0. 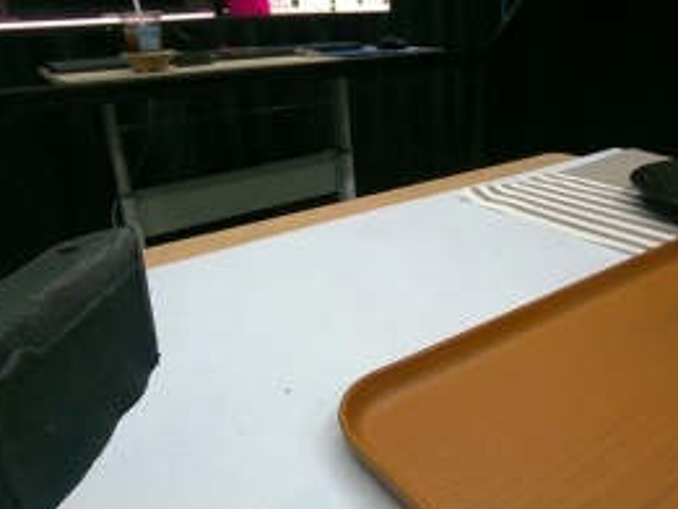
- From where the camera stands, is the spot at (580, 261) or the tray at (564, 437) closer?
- The tray at (564, 437).
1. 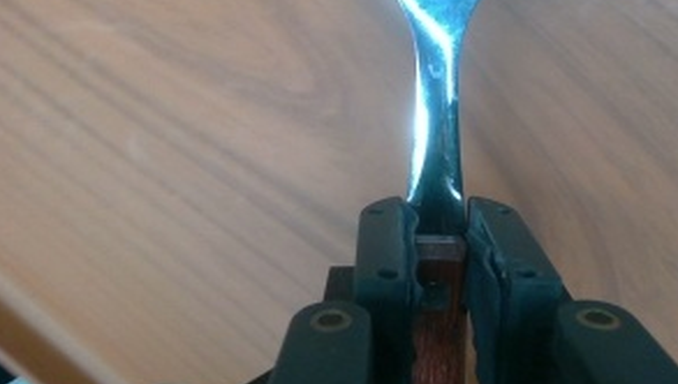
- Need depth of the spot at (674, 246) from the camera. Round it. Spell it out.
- Twelve centimetres.
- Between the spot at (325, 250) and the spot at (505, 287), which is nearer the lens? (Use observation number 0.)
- The spot at (505, 287).
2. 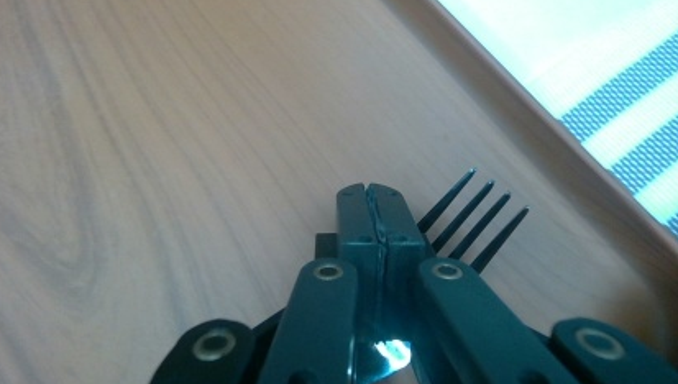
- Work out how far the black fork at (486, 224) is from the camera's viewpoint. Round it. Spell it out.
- Eleven centimetres.
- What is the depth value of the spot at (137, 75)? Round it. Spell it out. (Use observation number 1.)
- Fifteen centimetres.
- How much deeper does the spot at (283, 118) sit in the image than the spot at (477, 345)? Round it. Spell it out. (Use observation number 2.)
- Seven centimetres.
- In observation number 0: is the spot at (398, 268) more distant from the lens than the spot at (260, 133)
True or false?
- False.
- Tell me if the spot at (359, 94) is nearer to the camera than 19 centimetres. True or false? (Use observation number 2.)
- True.
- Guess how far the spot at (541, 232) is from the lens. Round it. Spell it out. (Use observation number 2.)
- Eleven centimetres.
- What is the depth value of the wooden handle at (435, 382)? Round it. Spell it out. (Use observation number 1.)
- Nine centimetres.
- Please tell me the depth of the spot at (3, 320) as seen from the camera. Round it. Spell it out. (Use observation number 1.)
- Sixteen centimetres.
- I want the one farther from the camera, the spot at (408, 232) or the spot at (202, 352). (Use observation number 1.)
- The spot at (202, 352).
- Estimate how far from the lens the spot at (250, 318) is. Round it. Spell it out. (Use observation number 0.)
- Thirty-six centimetres.
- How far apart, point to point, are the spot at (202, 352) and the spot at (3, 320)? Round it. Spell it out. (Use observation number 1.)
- Six centimetres.
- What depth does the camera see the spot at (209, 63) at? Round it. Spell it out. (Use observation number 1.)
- Fourteen centimetres.
